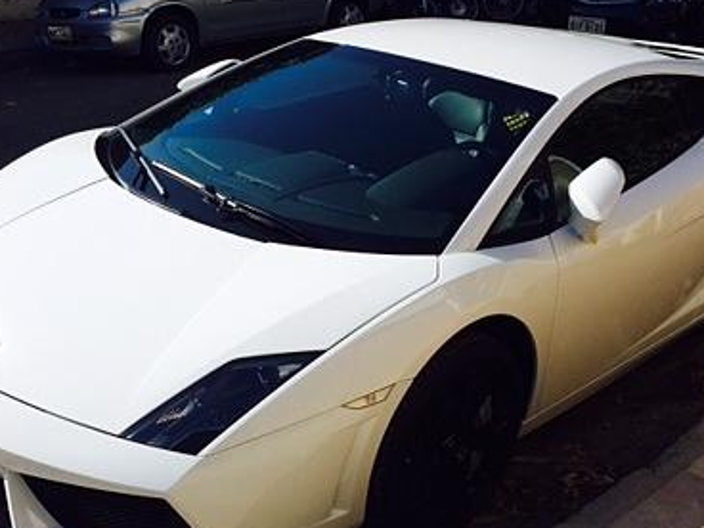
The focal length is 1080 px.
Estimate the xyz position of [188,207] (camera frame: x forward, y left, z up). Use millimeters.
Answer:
(3601, 540, 186)

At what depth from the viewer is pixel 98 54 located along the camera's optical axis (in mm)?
10827

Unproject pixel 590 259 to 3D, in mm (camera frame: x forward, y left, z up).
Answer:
(3694, -818, 16)

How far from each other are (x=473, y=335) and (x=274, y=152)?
1.03 metres

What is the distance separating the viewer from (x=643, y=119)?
4174mm

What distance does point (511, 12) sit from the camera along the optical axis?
46.3 ft

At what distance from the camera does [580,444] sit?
13.9 ft

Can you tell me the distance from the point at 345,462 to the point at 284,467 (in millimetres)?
210

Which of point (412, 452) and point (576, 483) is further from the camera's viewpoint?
point (576, 483)

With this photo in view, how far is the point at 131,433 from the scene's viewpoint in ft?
9.14

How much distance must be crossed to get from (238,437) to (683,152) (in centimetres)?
235

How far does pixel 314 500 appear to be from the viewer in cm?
299

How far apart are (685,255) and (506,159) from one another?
1.05 m

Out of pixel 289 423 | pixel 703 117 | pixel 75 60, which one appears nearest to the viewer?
pixel 289 423

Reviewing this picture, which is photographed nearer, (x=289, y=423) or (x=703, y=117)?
(x=289, y=423)

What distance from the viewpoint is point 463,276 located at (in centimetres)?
326

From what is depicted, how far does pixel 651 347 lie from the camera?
428 cm

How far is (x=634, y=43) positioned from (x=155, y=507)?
3336 mm

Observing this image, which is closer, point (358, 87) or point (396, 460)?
point (396, 460)

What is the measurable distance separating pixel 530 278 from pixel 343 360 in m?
0.83

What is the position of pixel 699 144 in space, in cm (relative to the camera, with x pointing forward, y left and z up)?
(433, -140, 48)

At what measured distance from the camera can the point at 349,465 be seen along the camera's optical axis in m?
3.02

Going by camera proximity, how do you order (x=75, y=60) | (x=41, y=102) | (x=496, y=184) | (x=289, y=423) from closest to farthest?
(x=289, y=423), (x=496, y=184), (x=41, y=102), (x=75, y=60)
